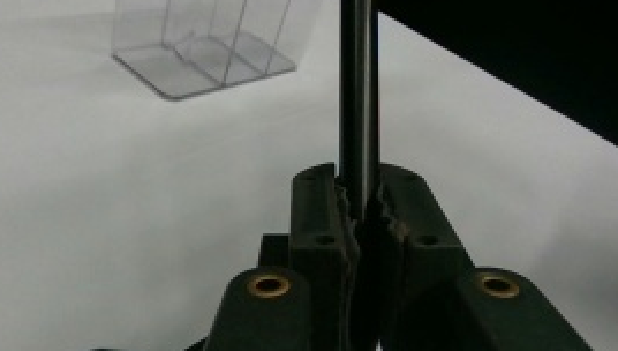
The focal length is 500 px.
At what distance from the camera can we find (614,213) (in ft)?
1.21

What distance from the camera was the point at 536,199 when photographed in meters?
0.34

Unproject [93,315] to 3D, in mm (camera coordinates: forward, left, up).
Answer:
(170, 74, -48)

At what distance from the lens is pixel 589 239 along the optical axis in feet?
1.07

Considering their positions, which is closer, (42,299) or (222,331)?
(222,331)

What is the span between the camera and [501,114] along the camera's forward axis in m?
0.45

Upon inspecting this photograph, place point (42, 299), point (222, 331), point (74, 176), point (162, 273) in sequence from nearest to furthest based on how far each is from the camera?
1. point (222, 331)
2. point (42, 299)
3. point (162, 273)
4. point (74, 176)

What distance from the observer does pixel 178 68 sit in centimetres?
30.6

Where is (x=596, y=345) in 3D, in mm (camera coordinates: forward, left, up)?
(246, -143, -85)

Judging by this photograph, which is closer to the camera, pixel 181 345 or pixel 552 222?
pixel 181 345

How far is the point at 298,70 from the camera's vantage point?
380 millimetres

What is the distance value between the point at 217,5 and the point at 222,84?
0.178ft

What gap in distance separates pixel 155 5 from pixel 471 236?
0.720 feet

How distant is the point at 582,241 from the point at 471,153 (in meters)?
0.09

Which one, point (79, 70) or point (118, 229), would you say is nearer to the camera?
point (118, 229)

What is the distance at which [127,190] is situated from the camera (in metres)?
0.22

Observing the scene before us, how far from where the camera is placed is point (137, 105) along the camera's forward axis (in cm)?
27.5

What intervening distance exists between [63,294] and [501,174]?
293 millimetres

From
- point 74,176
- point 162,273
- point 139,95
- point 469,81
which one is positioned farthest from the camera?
point 469,81

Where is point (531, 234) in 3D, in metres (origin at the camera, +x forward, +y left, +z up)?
(0.306, -0.137, -0.036)

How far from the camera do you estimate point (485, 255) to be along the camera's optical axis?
27.4 cm

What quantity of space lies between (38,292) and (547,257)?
0.26 meters

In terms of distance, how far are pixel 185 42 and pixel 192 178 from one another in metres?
0.09
